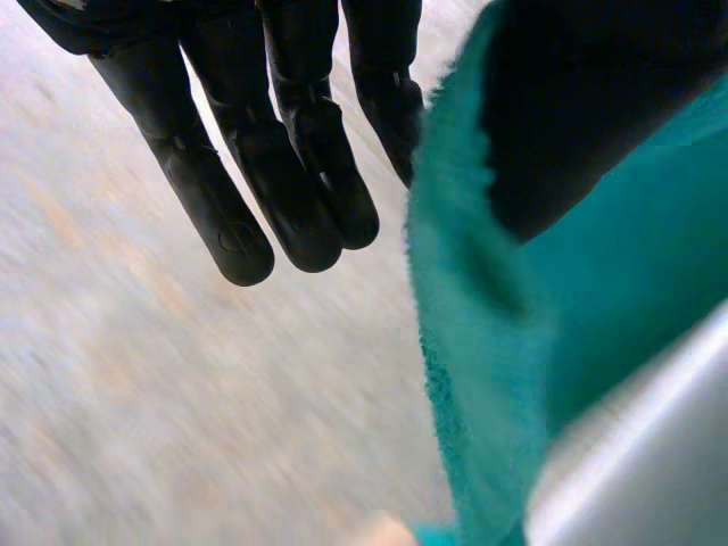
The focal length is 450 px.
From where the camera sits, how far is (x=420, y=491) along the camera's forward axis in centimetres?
46.4

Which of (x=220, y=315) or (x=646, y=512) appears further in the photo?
(x=220, y=315)

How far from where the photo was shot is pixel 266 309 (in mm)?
495

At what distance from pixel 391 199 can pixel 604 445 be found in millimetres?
368

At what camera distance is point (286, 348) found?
0.487 m

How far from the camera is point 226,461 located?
45.5 cm

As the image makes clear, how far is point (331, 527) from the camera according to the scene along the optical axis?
449 mm

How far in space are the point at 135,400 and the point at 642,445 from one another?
1.691ft

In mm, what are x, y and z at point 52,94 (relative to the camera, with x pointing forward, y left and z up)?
(535, 378, 220)

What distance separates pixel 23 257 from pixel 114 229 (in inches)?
3.88

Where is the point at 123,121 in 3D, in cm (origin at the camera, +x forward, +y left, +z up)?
(53.5, 29.2, 18.8)

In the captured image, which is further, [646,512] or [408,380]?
[408,380]

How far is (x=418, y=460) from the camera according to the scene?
47.2 cm

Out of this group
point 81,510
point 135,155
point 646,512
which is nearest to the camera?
point 646,512

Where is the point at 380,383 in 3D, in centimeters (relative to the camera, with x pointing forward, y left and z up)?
(48.7, -1.7, -11.7)

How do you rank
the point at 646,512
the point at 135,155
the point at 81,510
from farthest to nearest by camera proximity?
the point at 135,155, the point at 81,510, the point at 646,512

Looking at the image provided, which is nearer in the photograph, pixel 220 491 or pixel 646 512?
pixel 646 512

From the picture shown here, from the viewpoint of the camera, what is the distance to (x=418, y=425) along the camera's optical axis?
480mm

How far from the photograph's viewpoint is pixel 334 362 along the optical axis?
48.9 cm

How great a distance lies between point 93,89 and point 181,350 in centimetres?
34.4

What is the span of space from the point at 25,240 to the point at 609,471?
0.667 m

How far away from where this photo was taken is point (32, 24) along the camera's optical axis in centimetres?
55.7

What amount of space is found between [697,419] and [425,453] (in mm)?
258
